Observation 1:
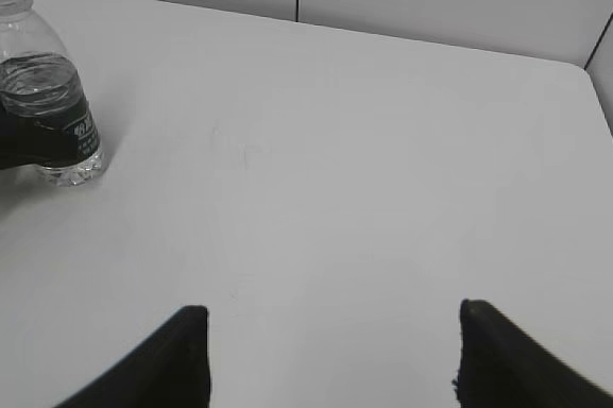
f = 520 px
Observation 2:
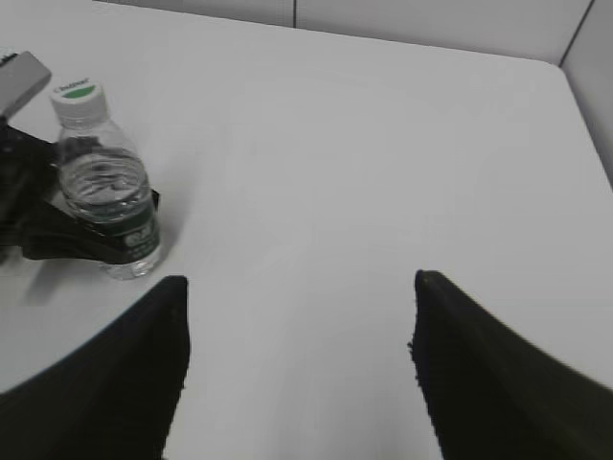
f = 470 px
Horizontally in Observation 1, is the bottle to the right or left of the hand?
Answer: left
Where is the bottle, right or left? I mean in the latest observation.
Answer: left
